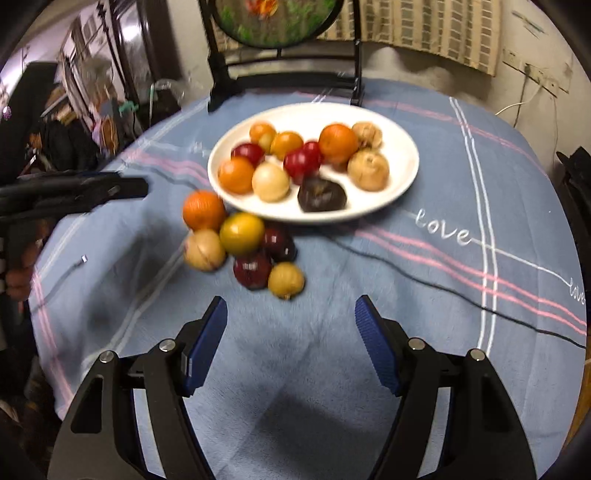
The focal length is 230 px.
> Quick check: width of the dark purple fruit near <253, 268> in millimetres? Reply in plain English.
The width across the dark purple fruit near <253, 268> works out to 31 mm.
> Of the red fruit near <251, 152> and the dark purple fruit near <253, 268>, which lies nearer to the camera? Reply in plain English.
Of the two, the red fruit near <251, 152> and the dark purple fruit near <253, 268>, the one nearest the camera is the dark purple fruit.
> Which one is more distant from the lens: the small yellow fruit near <204, 250> or the white plate? Reply in plain English.
Between the small yellow fruit near <204, 250> and the white plate, the greater distance from the camera belongs to the white plate.
> How far is it from the dark purple fruit near <253, 268> over to the red fruit near <251, 152> in millimetres? Reply in plain English.
The direct distance between the dark purple fruit near <253, 268> and the red fruit near <251, 152> works out to 139 mm.
